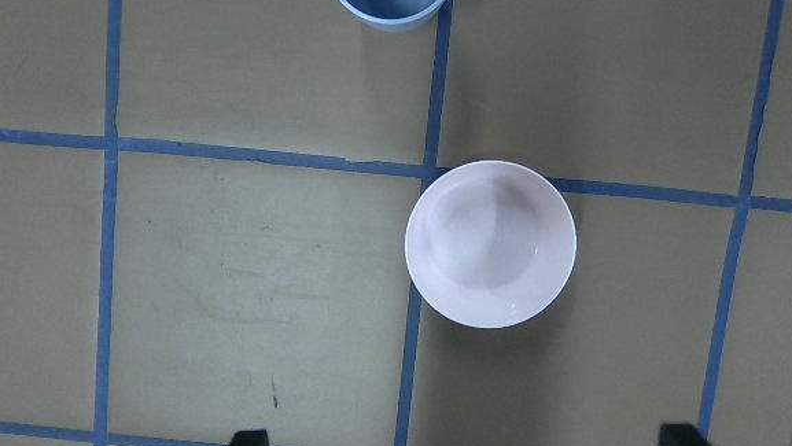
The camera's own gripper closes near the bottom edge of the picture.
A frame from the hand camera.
Measured from the fingertips, the pale pink bowl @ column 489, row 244 is 33.3 centimetres away.
